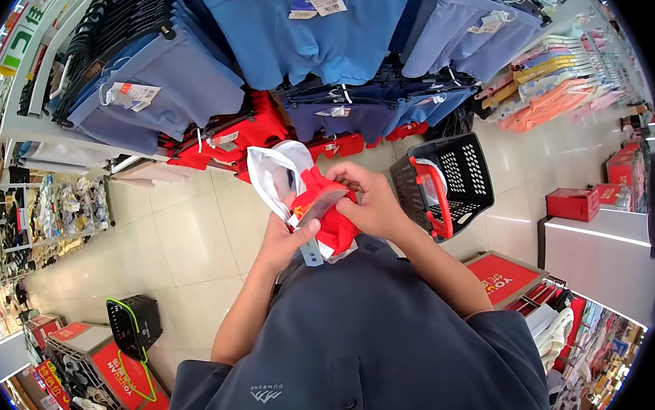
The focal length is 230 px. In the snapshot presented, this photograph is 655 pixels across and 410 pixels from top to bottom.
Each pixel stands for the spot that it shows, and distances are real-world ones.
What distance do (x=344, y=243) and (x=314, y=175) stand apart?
0.11 meters

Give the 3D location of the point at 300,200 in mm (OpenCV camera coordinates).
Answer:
(-37, -6, 321)

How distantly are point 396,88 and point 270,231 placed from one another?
531 mm

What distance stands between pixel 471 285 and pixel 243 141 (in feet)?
2.32

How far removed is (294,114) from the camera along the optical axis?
2.053ft

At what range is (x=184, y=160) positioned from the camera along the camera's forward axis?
618 mm

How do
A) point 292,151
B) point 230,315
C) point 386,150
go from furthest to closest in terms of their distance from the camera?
point 386,150 → point 292,151 → point 230,315

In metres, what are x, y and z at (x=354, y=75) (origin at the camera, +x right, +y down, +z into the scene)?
(0.067, -0.303, 0.483)

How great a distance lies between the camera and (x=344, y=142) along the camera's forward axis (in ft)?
3.29

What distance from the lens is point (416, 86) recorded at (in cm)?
59.2

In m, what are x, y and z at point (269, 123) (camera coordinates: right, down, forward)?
(-0.165, -0.235, 0.626)

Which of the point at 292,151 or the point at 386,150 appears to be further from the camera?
the point at 386,150

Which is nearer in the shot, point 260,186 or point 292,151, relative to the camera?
point 260,186

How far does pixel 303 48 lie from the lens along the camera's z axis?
1.249 ft

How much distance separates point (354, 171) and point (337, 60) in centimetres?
30.3

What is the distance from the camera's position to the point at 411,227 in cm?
30.6

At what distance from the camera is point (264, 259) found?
1.111 feet

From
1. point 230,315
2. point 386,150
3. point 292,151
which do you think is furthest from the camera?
point 386,150

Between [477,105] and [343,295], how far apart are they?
1520 mm

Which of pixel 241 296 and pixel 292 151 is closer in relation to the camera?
pixel 241 296

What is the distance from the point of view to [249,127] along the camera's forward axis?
607 millimetres

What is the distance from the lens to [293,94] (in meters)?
0.55

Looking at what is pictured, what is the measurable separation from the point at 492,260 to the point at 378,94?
1248 mm
